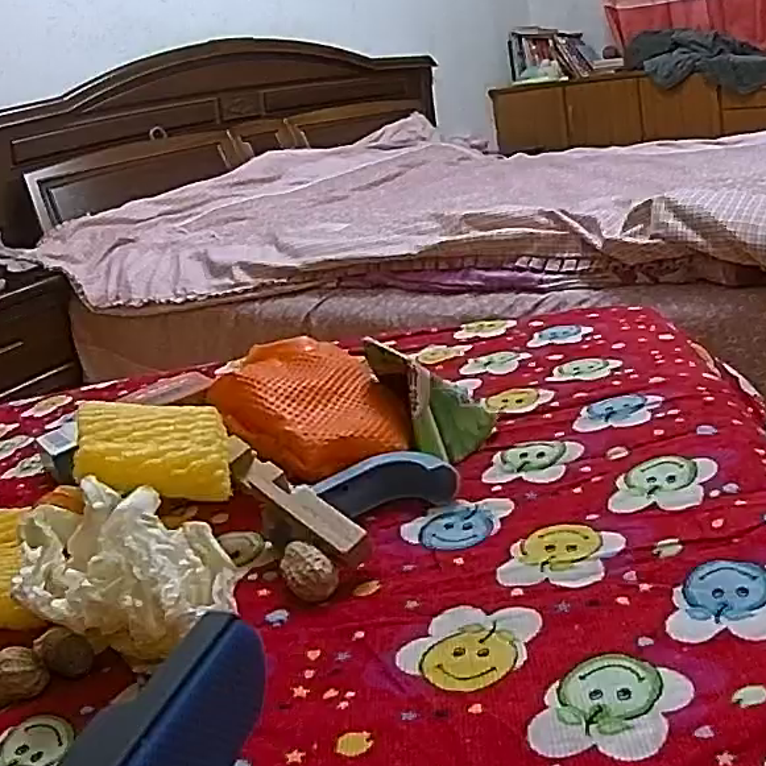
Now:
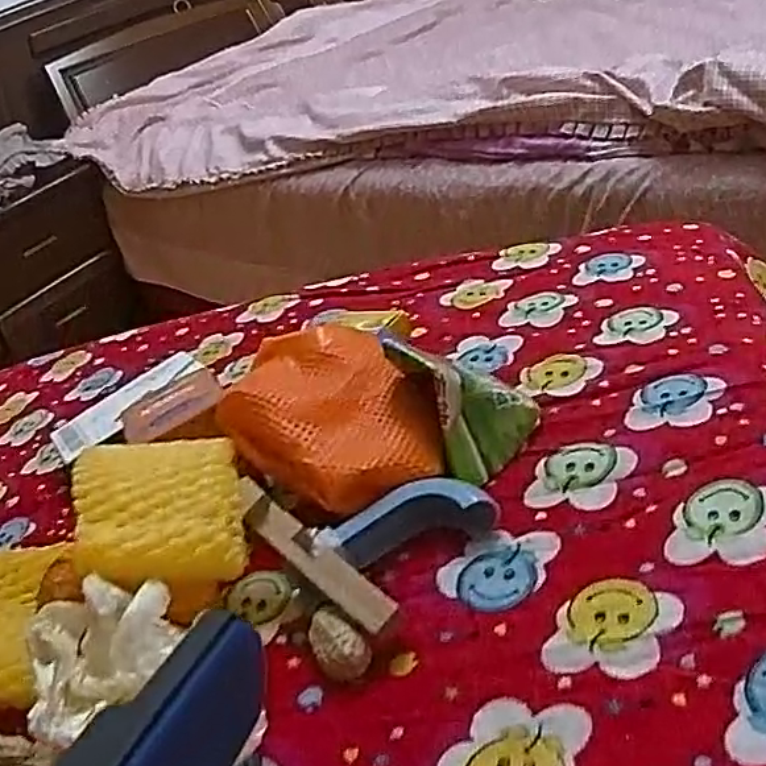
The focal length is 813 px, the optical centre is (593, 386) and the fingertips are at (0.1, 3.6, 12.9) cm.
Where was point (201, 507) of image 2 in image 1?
[196, 438]
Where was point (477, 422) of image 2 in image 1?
[443, 414]
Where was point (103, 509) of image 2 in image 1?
[104, 433]
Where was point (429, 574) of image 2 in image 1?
[393, 528]
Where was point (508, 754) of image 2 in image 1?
[464, 644]
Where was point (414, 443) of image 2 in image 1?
[386, 425]
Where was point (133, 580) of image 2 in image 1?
[127, 484]
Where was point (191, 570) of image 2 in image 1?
[183, 484]
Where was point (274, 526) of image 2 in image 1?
[257, 473]
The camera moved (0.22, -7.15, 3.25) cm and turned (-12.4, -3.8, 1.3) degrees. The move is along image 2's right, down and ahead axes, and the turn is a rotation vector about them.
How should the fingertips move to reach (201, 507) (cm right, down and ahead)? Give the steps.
In image 1: (196, 438)
Lens distortion: large, but it has little effect on this depth
Corrected for the turn = (196, 438) rotated by (12.4, 3.8, -1.3) degrees = (257, 270)
Shift in y = 270 - 507 = -237 px
Pixels from centre = 270 - 386 = -116 px
Depth = (focal length * move down - pixels from centre * move ahead) / shift = (813 * (-7.15) - (-116) * 3.25) / (-237) = (-5812.95 - (-377)) / (-237) = -5435.95 / (-237) = 22.9 cm
Right of the camera: about -12.1 cm
Down from the camera: about 3.7 cm
From the fingertips = (right, down, depth) - fingertips = (-12.1, 3.7, 22.9) - (0.1, 3.6, 12.9) = (-12.2, 0.1, 10.0) cm
Would closing now pinch that exact spot? no
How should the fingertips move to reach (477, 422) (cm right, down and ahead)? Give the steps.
In image 1: (443, 414)
Lens distortion: small
Corrected for the turn = (443, 414) rotated by (12.4, 3.8, -1.3) degrees = (495, 240)
Shift in y = 240 - 422 = -182 px
Pixels from centre = 240 - 386 = -146 px
Depth = (focal length * move down - pixels from centre * move ahead) / shift = (813 * (-7.15) - (-146) * 3.25) / (-182) = (-5812.95 - (-474.5)) / (-182) = -5338.45 / (-182) = 29.3 cm
Right of the camera = (x - centre x) * depth / focal length = (477 - 593) * 29.3 / 813 = -4.2 cm
Down from the camera = (y - centre y) * depth / focal length = (422 - 386) * 29.3 / 813 = 1.3 cm
From the fingertips = (right, down, depth) - fingertips = (-4.2, 1.3, 29.3) - (0.1, 3.6, 12.9) = (-4.3, -2.3, 16.4) cm
Would closing now pinch that exact spot? no
